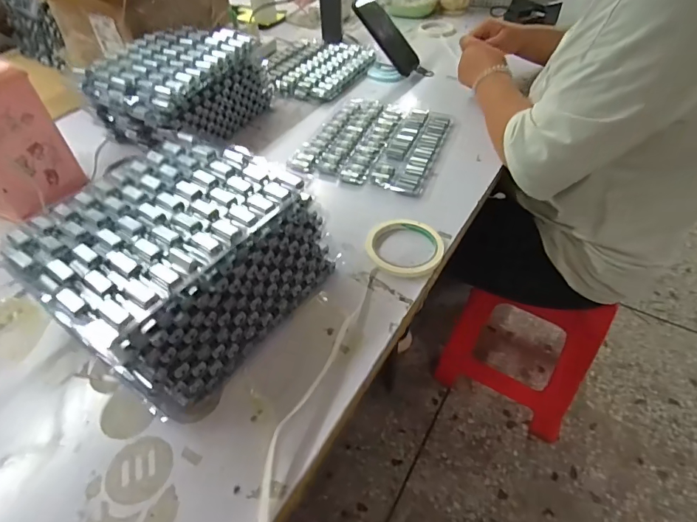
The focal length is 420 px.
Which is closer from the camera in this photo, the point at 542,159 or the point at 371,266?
the point at 371,266

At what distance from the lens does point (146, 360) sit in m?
0.36

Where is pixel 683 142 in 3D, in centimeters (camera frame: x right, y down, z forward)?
(45.4, -16.1, 56.8)

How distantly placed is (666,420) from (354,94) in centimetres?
114.0

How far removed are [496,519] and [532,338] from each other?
519 mm

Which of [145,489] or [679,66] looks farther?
[679,66]

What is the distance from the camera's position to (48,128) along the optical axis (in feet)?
1.95

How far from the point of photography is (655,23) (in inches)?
18.88

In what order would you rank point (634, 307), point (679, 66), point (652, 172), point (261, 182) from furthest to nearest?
point (634, 307)
point (652, 172)
point (679, 66)
point (261, 182)

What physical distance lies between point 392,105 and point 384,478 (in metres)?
0.87

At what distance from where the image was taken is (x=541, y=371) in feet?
3.92

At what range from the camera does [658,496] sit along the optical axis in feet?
3.18

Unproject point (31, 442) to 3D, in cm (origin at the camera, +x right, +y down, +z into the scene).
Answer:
(-28.9, 16.5, 38.3)

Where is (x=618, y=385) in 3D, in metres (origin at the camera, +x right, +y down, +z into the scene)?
(0.752, 0.349, 1.169)

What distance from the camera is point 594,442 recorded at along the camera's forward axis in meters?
1.06

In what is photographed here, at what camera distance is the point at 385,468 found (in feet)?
3.47

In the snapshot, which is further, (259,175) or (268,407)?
(259,175)

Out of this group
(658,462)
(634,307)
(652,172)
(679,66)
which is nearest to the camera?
(679,66)

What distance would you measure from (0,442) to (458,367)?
100.3 cm

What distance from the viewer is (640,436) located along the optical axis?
107.2 cm

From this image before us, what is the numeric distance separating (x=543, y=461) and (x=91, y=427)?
103.7cm

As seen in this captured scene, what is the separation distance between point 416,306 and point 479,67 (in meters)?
0.51

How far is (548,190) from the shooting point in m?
0.64
